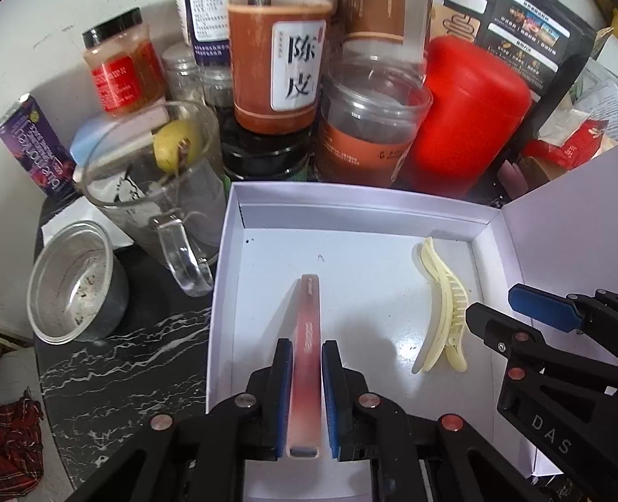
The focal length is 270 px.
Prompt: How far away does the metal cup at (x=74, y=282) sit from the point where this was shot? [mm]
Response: 179 mm.

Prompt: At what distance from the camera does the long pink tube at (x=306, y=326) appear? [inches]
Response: 5.3 in.

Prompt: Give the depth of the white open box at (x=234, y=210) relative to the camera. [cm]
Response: 18.3 cm.

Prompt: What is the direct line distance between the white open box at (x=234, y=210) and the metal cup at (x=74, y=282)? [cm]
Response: 17.0 cm.

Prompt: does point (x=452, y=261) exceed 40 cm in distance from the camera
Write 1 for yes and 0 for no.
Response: 0

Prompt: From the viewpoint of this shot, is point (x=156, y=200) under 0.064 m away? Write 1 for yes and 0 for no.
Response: 0

